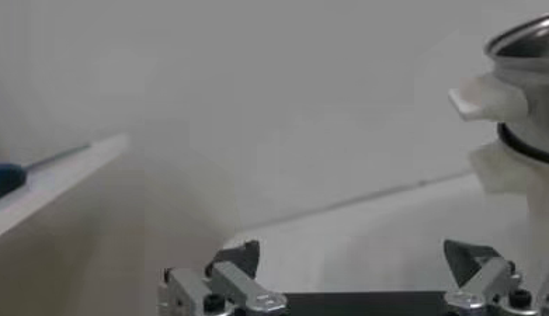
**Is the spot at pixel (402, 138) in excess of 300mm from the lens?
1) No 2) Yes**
2

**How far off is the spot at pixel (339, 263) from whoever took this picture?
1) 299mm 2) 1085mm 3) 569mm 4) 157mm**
3

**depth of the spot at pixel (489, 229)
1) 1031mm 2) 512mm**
2

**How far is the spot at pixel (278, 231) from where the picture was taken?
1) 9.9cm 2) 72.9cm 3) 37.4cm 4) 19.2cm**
2

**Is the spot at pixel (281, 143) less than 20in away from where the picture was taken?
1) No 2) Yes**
1

